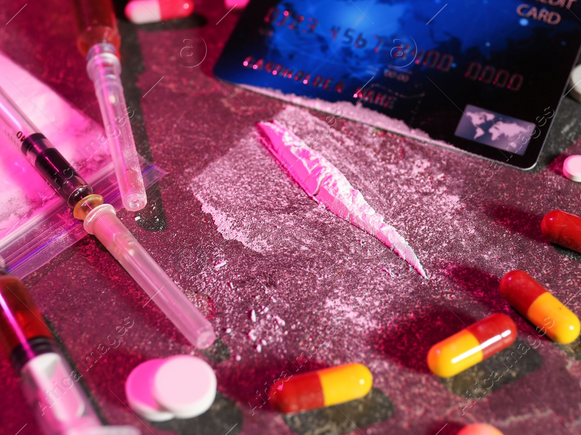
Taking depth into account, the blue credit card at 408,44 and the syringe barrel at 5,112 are 99 mm apart.
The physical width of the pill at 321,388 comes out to 7 mm.
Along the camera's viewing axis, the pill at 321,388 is 173 mm out.
